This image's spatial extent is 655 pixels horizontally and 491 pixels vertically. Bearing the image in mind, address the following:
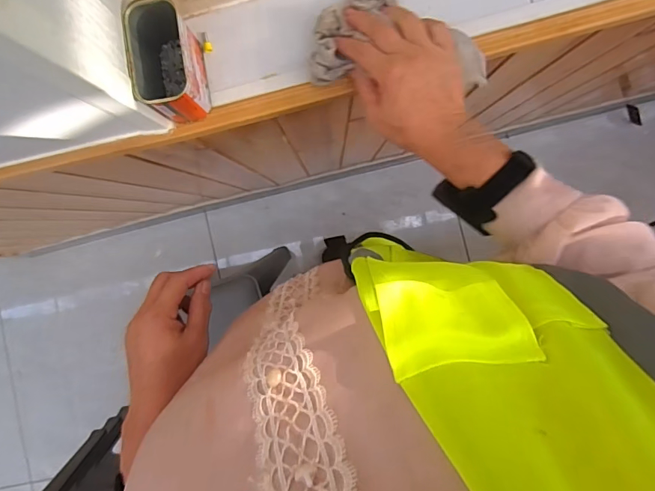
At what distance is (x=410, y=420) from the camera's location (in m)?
0.22

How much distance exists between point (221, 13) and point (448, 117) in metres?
0.27

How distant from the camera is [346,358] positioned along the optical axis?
26.3 cm

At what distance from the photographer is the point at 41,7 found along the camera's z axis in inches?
10.22

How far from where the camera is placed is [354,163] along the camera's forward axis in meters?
1.28

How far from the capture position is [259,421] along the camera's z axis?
0.842 ft

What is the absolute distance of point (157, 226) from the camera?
4.679 ft

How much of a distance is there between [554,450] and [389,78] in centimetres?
31.4

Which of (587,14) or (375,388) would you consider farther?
(587,14)

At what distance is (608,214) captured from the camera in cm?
35.9

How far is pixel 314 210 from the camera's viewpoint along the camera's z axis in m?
1.45

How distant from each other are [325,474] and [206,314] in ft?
0.83

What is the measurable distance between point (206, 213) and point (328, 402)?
4.188 ft

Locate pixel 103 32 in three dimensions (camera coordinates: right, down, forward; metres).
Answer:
(-0.186, -0.176, 0.339)

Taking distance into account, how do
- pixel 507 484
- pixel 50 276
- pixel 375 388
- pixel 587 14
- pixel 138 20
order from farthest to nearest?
pixel 50 276, pixel 587 14, pixel 138 20, pixel 375 388, pixel 507 484

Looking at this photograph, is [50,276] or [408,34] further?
[50,276]

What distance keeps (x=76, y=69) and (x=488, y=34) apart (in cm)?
40.3

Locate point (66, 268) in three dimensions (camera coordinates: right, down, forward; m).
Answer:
(-0.872, 0.074, 1.427)

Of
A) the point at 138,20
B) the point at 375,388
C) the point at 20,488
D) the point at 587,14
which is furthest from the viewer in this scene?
the point at 20,488

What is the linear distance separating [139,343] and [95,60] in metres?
0.25

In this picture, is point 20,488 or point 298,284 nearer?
point 298,284

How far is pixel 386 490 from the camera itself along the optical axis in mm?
196

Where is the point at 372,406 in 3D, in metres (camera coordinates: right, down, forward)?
(0.021, 0.079, 0.233)
